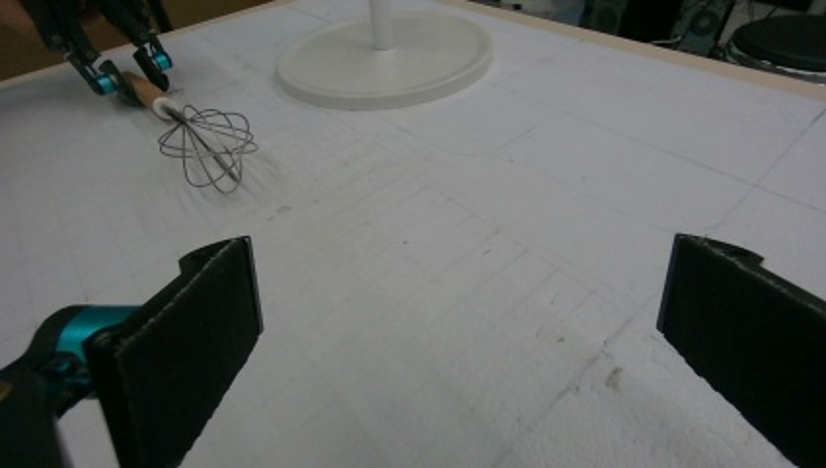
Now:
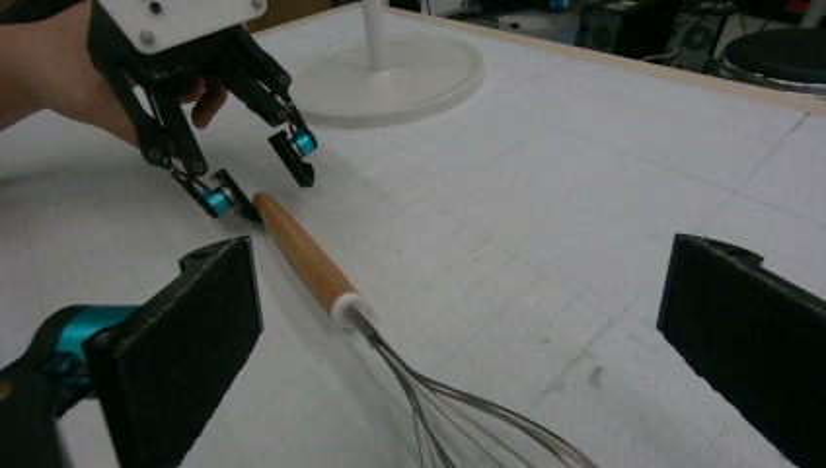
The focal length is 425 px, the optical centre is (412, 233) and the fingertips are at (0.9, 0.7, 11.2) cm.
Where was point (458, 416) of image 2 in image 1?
[470, 418]
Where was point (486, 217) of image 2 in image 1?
[496, 207]
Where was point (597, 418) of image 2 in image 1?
[615, 423]
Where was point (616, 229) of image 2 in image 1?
[632, 221]
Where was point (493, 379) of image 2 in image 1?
[506, 379]
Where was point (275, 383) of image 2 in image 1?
[276, 380]
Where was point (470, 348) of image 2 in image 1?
[481, 346]
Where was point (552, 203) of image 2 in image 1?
[565, 193]
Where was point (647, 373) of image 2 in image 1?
[668, 375]
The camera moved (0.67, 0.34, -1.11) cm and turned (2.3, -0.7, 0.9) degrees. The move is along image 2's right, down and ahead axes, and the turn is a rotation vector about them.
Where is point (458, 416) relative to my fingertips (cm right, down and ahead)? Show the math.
Same point in image 1: (470, 418)
Lens distortion: small
Corrected for the turn = (470, 418) rotated by (-2.3, 0.7, -0.9) degrees = (480, 438)
Shift in x = 480 - 458 = 22 px
Pixels from centre = 480 - 412 = 68 px
Depth = (focal length * move right - pixels from centre * move ahead) / shift = (425 * 0.67 - 68 * (-1.11)) / 22 = (284.75 - (-75.48)) / 22 = 360.23 / 22 = 16.4 cm
Right of the camera = (x - centre x) * depth / focal length = (458 - 412) * 16.4 / 425 = 1.8 cm
Down from the camera = (y - centre y) * depth / focal length = (416 - 233) * 16.4 / 425 = 7.1 cm
Offset = (right, down, depth) - fingertips = (1.8, 7.1, 16.4) - (0.9, 0.7, 11.2) = (0.9, 6.4, 5.2) cm
Would closing now pinch that exact spot? no
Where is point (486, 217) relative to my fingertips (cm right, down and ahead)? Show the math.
Same point in image 1: (496, 207)
Lens distortion: small
Corrected for the turn = (496, 207) rotated by (-2.3, 0.7, -0.9) degrees = (501, 223)
Shift in x = 501 - 486 = 15 px
Pixels from centre = 501 - 412 = 89 px
Depth = (focal length * move right - pixels from centre * move ahead) / shift = (425 * 0.67 - 89 * (-1.11)) / 15 = (284.75 - (-98.79)) / 15 = 383.54 / 15 = 25.6 cm
Right of the camera = (x - centre x) * depth / focal length = (486 - 412) * 25.6 / 425 = 4.5 cm
Down from the camera = (y - centre y) * depth / focal length = (217 - 233) * 25.6 / 425 = -1.0 cm
Offset = (right, down, depth) - fingertips = (4.5, -1.0, 25.6) - (0.9, 0.7, 11.2) = (3.6, -1.7, 14.4) cm
Would closing now pinch that exact spot? no
